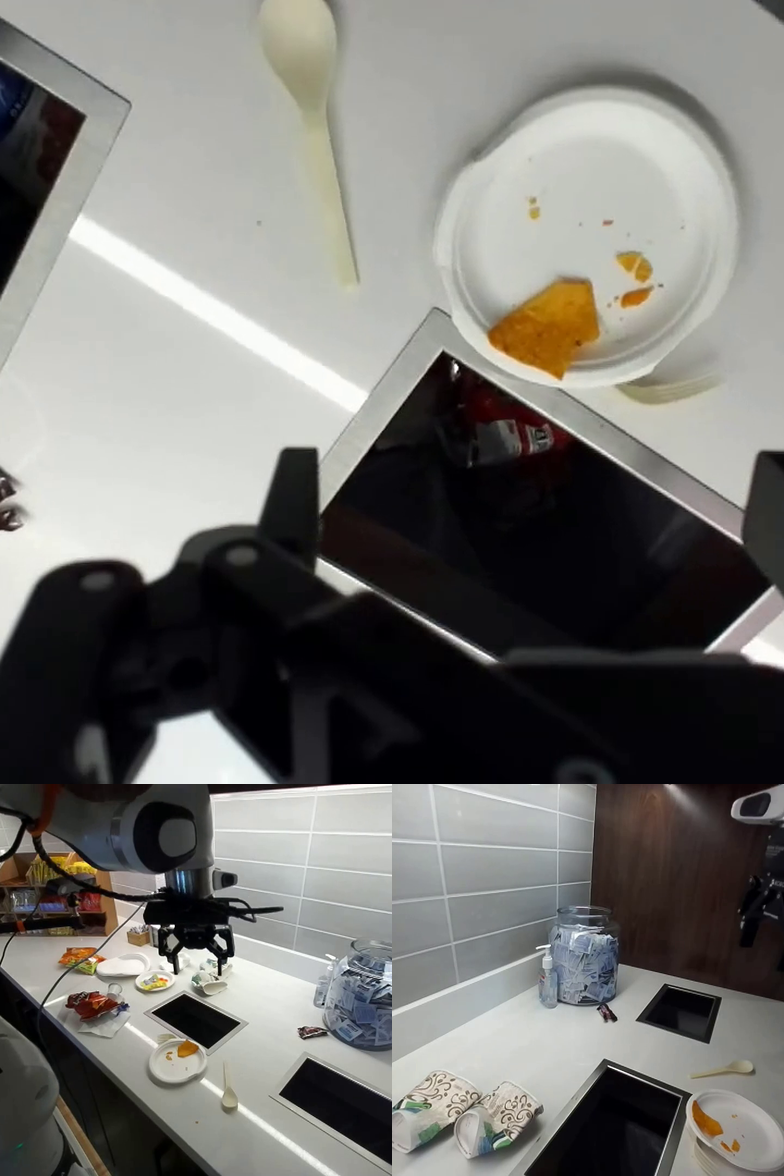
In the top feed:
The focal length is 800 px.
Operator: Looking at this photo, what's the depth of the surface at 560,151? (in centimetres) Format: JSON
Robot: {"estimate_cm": 39.7}
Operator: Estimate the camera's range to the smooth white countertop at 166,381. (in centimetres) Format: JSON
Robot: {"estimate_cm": 44.7}
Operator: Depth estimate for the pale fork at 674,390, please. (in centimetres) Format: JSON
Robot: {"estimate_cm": 44.0}
